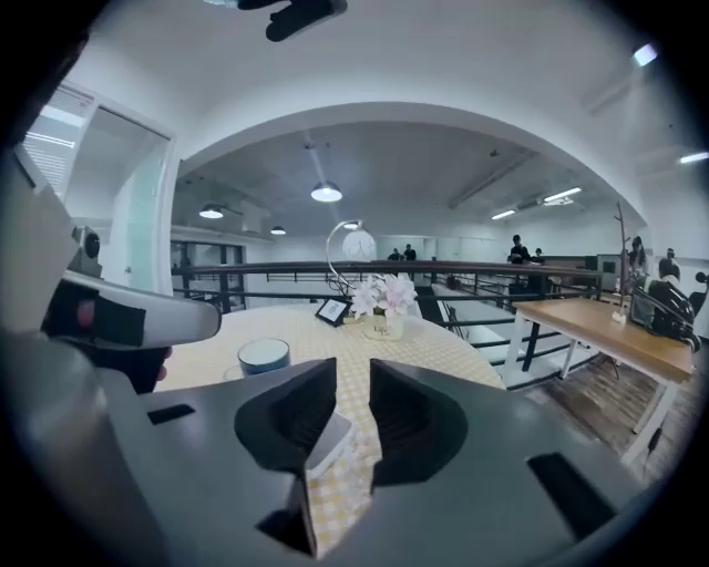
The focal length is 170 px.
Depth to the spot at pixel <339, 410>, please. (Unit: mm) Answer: about 222 mm
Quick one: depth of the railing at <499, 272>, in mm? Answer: about 927 mm
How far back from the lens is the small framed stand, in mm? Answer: about 629 mm
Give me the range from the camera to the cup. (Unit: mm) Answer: about 200 mm
